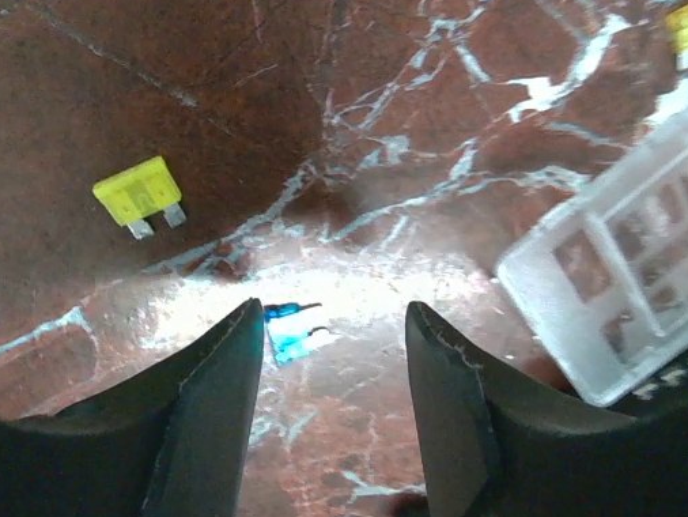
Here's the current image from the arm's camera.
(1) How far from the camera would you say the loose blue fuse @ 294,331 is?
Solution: About 171 millimetres
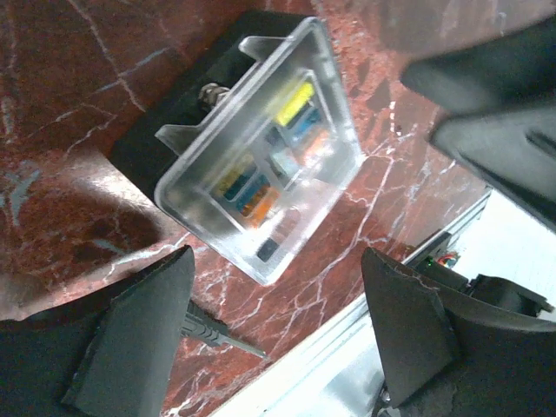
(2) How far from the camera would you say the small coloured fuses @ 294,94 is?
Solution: About 123 millimetres
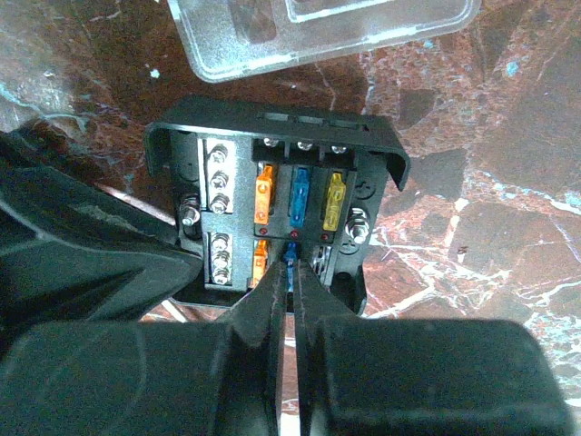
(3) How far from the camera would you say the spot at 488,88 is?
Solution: About 132 millimetres
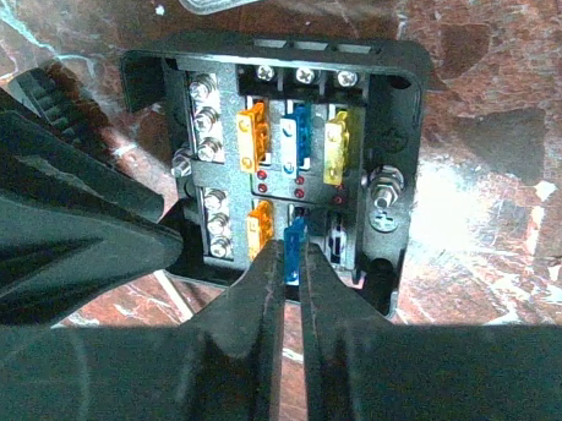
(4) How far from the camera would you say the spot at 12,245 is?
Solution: About 127 millimetres
